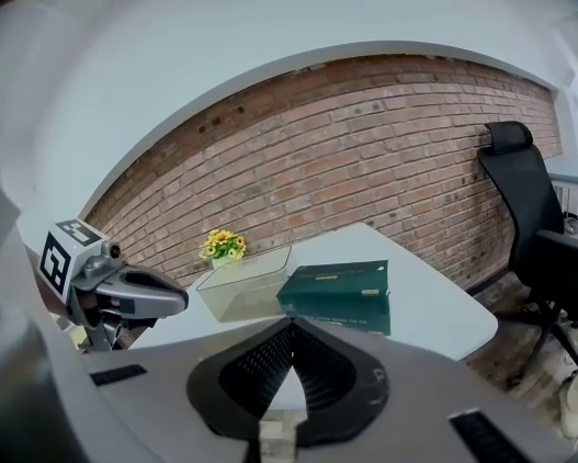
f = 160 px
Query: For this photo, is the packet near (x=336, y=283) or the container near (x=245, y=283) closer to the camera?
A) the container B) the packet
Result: B
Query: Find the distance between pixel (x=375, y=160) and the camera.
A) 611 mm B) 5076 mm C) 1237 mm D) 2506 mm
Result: A
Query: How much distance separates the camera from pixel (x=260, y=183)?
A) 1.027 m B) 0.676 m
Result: B
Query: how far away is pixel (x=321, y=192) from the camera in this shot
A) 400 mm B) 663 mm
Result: B
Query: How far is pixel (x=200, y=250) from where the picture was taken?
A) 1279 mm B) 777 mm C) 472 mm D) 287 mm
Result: B
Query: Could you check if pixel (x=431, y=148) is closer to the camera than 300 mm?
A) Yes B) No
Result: B
